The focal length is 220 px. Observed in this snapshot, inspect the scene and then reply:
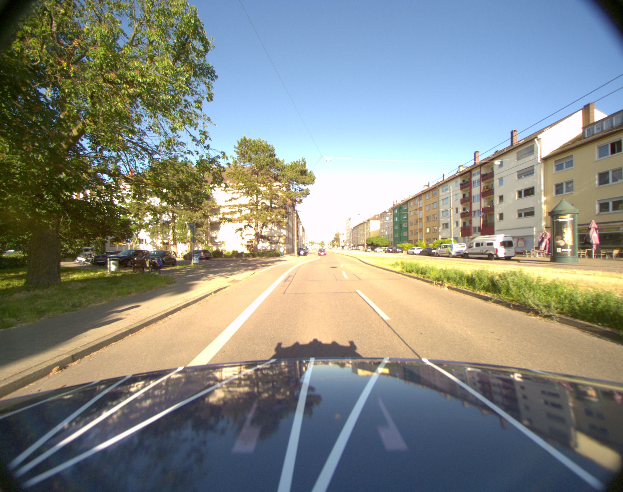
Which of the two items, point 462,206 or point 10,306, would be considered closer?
point 10,306

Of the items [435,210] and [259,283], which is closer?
[259,283]

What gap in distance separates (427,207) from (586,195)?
3305 cm

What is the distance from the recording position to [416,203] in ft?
203

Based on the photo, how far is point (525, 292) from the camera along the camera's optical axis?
520 centimetres

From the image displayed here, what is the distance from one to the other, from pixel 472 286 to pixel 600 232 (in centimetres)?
2950

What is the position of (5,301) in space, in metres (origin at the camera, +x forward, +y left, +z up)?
(6.44, 9.04, -1.57)

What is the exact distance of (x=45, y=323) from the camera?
15.4 ft

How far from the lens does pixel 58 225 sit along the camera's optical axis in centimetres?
815

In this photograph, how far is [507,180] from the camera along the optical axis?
32978mm

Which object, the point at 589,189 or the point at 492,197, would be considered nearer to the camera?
the point at 589,189

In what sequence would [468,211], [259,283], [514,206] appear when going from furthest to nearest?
[468,211] > [514,206] > [259,283]

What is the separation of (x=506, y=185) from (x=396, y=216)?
144 ft

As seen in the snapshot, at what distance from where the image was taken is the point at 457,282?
7303mm

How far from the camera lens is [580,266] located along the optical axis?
16404 mm

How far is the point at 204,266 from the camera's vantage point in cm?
2024

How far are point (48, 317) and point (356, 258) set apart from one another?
2497 cm

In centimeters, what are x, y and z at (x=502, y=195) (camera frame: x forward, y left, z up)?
(3481, -3014, 840)

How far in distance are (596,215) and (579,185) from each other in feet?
12.4

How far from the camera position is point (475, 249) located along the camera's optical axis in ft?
88.3

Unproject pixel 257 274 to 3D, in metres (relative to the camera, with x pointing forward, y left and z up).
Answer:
(13.98, 3.55, -1.66)

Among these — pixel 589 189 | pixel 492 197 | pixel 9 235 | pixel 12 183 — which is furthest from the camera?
pixel 492 197

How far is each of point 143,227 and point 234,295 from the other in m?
42.3
